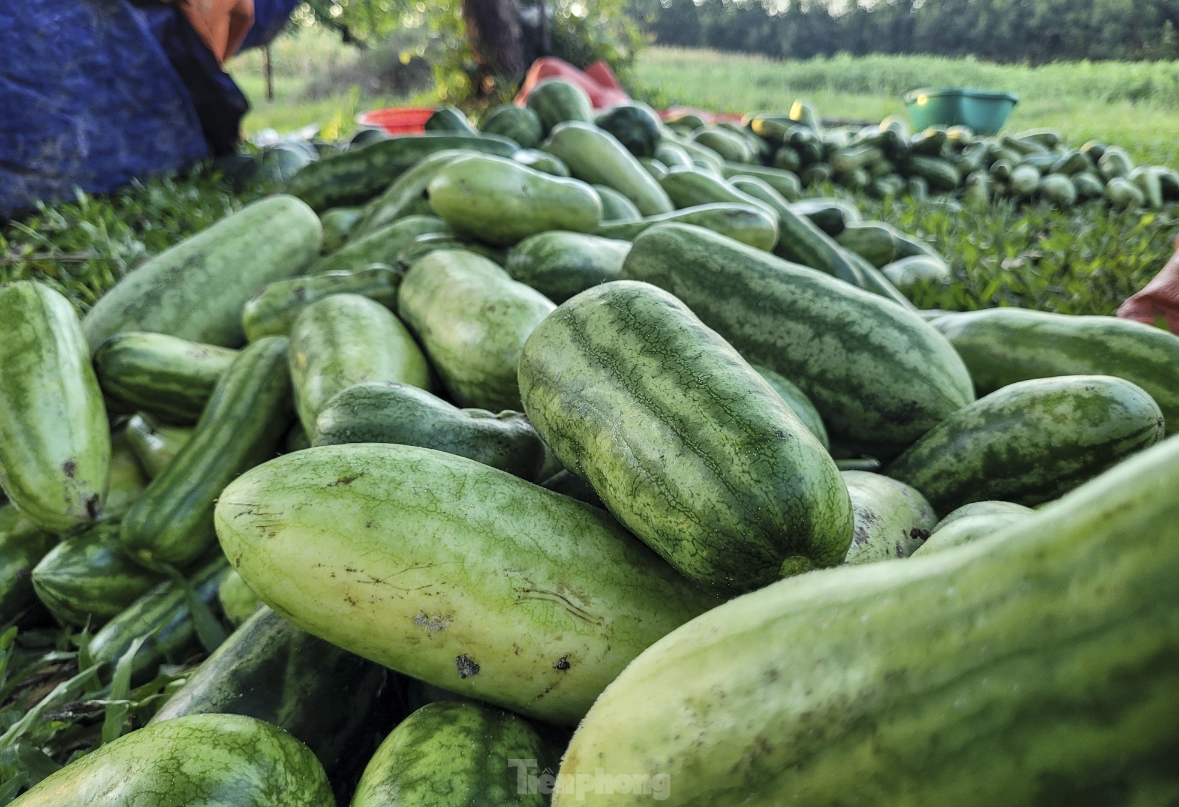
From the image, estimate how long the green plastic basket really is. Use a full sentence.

In the real world, the longest dimension of the green plastic basket is about 49 centimetres.

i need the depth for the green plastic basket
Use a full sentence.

The green plastic basket is at a depth of 403 centimetres.

